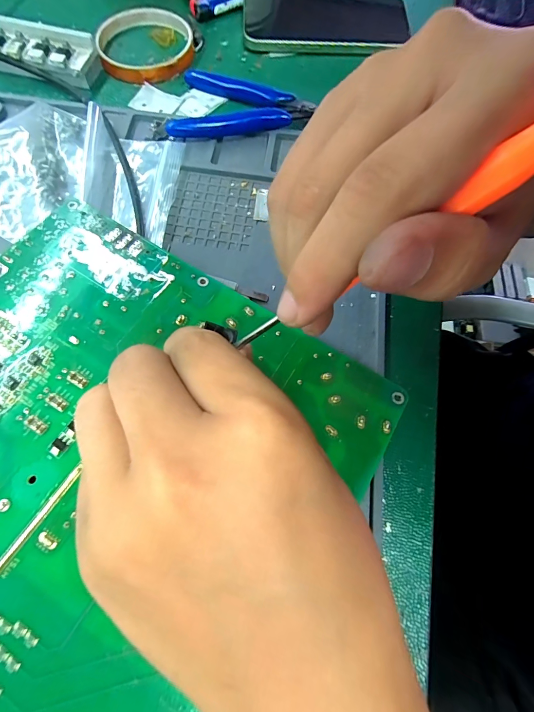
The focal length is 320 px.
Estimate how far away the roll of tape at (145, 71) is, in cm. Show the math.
Edge pixels: (95, 45), (194, 46)
Physical size ≈ 8.6 cm
Size in pixels = √((194 - 95)² + (46 - 45)²) = 99 px
Depth = focal length × physical size / size in pixels = 320 × 8.6 / 99 = 27.8 cm
